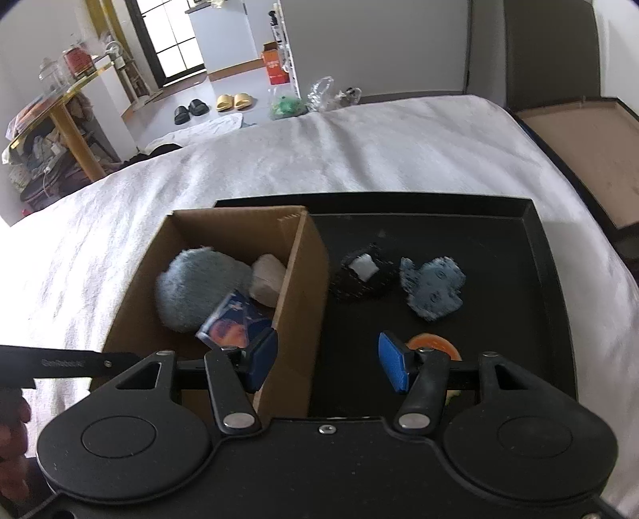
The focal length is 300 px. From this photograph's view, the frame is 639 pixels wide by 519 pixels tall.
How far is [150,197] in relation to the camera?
0.477m

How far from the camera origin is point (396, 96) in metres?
1.330

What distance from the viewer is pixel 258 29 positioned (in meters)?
1.766

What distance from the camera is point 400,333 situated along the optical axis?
26.2 centimetres

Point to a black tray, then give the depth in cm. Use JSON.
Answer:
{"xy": [531, 256], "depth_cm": 28.3}

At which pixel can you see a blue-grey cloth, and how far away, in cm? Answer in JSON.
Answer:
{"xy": [433, 292], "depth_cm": 26.2}

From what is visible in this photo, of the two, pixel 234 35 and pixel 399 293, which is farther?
pixel 234 35

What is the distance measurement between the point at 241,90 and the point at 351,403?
7.123 feet

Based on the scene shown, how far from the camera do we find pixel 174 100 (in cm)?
202.1

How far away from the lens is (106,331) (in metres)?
0.304

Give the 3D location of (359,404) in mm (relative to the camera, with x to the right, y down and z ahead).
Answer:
(26, 117, 228)

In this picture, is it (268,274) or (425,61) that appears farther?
(425,61)

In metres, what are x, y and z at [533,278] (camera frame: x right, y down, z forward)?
(0.224, 0.016, 0.268)

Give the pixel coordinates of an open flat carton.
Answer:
[579, 148]

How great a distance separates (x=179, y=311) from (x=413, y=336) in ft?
0.675

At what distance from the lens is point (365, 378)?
0.792 feet

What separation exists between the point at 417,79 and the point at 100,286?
1.572 m

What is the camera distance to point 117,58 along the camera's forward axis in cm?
172.2

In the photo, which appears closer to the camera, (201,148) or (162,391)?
(162,391)

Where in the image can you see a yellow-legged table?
(68, 124)

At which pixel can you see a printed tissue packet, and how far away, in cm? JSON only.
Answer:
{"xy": [234, 321], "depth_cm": 22.2}

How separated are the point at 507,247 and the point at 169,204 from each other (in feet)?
1.663

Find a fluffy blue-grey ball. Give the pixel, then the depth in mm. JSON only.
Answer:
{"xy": [196, 288], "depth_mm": 225}
